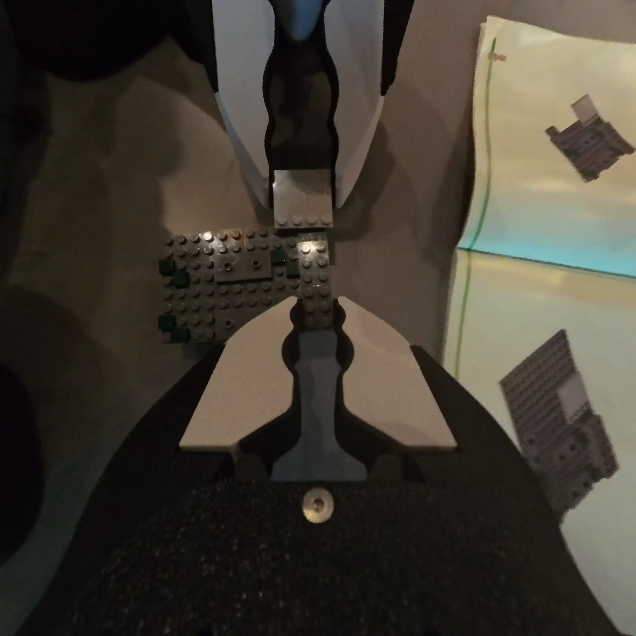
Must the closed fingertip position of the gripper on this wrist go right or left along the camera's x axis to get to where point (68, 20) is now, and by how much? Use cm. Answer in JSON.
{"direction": "left", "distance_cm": 17.8}

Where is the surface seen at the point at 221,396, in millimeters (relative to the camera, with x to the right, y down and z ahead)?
(-27, 22, 76)

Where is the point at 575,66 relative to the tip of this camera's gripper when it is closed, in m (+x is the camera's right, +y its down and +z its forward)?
(0.192, -0.179, 0.055)

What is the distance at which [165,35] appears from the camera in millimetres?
208

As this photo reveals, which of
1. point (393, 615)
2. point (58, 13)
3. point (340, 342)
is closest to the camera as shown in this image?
point (393, 615)

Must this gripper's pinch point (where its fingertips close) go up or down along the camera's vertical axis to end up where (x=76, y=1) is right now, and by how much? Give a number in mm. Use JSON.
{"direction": "up", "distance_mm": 218}

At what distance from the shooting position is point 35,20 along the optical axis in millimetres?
190

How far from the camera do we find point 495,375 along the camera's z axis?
0.529 feet

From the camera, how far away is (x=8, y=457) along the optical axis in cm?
14.9

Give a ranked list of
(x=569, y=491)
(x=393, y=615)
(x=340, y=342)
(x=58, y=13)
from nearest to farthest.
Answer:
1. (x=393, y=615)
2. (x=340, y=342)
3. (x=569, y=491)
4. (x=58, y=13)

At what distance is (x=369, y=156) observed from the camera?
0.190m

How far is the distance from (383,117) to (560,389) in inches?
8.50

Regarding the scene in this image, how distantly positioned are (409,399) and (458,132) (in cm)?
21.1

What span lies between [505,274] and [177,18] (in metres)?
0.285

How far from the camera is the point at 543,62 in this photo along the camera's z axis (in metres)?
0.200

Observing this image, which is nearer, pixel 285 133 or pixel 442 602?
pixel 442 602

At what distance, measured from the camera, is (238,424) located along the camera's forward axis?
0.223 ft

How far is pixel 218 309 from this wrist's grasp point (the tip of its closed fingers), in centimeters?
5.7

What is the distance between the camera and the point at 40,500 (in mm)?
154

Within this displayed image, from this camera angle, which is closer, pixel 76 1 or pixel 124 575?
pixel 124 575

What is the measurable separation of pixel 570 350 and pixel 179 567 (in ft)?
0.702

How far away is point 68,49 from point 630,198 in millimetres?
386

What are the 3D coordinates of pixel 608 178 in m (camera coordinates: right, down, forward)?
(0.178, -0.086, 0.164)

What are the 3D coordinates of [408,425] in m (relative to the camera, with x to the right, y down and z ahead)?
(0.023, 0.027, 0.068)

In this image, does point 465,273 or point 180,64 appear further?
point 180,64

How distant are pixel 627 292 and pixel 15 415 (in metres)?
0.378

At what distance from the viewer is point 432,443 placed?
64 mm
